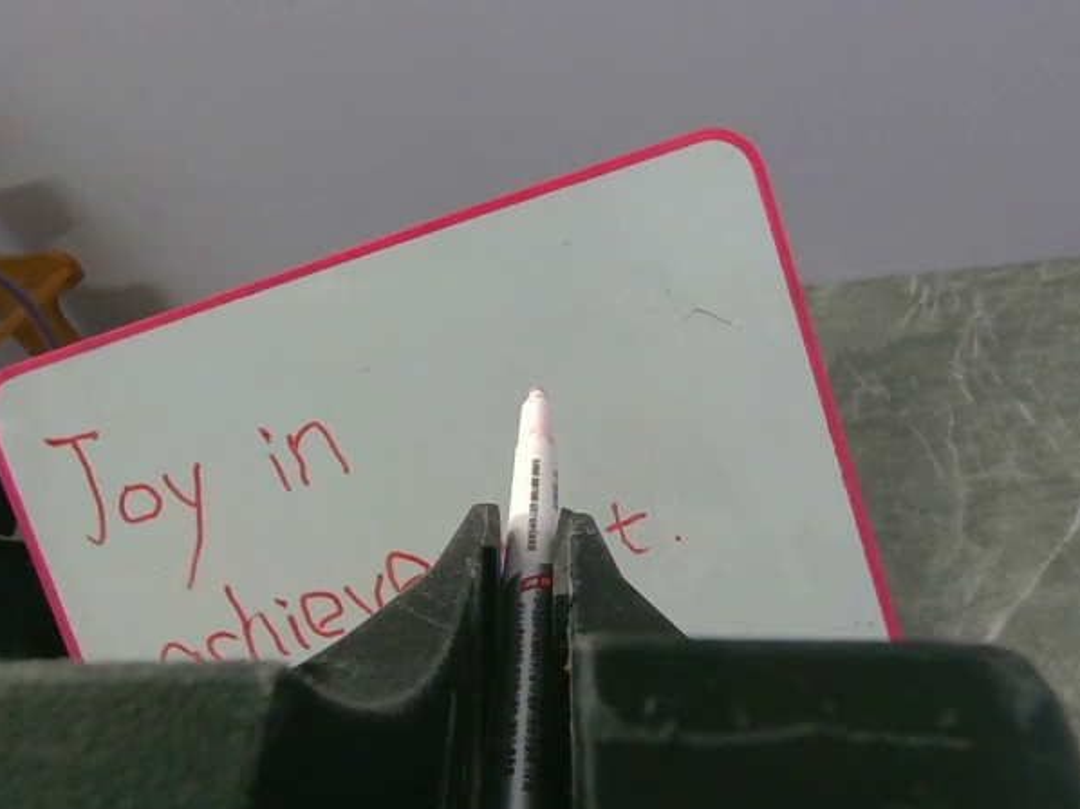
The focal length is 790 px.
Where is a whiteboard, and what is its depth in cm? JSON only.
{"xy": [251, 450], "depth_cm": 39.8}
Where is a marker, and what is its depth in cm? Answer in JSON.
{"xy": [512, 771], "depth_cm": 9.1}
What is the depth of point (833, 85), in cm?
57.9
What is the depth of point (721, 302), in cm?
38.0
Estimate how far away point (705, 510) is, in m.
0.391
